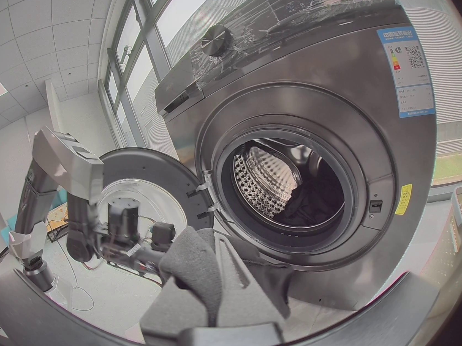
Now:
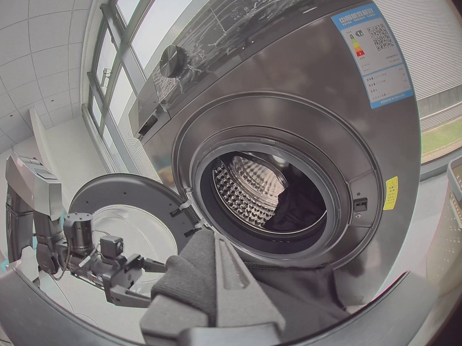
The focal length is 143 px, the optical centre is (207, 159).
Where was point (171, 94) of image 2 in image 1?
[210, 73]
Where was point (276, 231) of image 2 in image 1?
[286, 224]
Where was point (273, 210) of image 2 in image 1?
[282, 205]
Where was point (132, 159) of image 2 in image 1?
[143, 138]
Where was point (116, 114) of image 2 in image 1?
[132, 92]
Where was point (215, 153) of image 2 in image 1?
[246, 137]
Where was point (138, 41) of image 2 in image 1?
[163, 21]
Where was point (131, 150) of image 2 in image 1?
[144, 129]
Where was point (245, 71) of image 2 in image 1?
[292, 61]
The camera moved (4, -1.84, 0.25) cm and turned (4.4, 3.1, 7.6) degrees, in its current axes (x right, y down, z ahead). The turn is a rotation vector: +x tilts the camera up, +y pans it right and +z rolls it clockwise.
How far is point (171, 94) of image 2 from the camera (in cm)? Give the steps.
In image 1: (210, 73)
Lens distortion: too large to triangulate
Estimated depth ≈ 25.8 cm
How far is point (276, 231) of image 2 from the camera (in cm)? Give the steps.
In image 1: (286, 224)
Lens distortion: too large to triangulate
Estimated depth ≈ 37.5 cm
